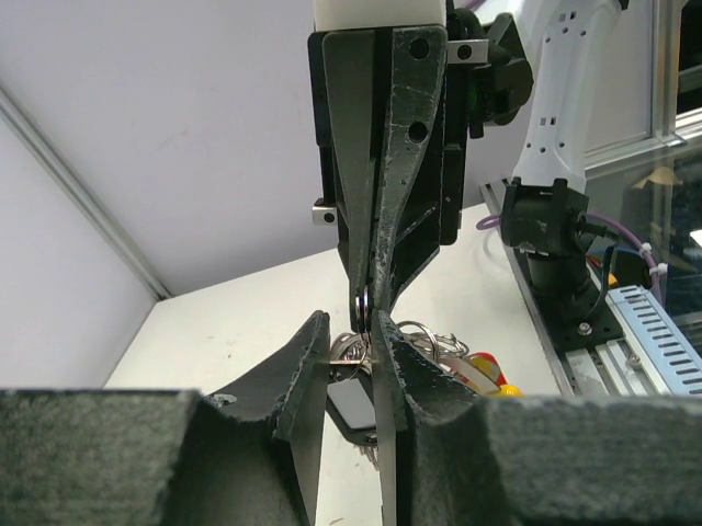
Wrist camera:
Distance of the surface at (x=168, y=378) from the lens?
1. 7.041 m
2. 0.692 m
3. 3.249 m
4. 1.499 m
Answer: 2
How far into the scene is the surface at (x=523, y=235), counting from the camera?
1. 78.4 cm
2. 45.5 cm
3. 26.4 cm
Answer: 2
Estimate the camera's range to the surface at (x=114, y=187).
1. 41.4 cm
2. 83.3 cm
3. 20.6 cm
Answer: 2
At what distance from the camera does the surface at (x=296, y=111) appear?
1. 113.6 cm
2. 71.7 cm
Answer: 2
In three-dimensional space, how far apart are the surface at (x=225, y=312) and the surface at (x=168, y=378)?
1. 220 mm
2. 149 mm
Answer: 2
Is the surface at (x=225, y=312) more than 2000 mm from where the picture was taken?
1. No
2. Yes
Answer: 1
